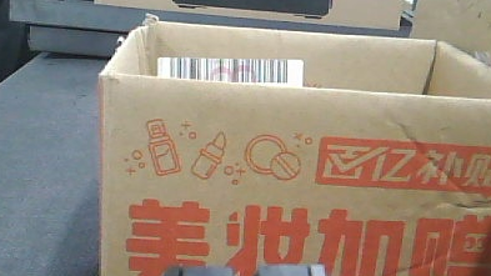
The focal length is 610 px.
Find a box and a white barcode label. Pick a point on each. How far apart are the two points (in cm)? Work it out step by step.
Box: pixel (387, 171), depth ≈ 27.0 cm
White barcode label: pixel (285, 71), depth ≈ 40.0 cm
Offset across the image ≈ 6.6 cm
Depth offset = 40.0 − 27.0 = 13.0 cm
Total distance = √(offset across the image² + depth offset²) = √(6.6² + 13.0²) = 14.6 cm
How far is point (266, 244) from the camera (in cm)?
28.0
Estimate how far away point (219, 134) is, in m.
0.262
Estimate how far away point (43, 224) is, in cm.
44.7
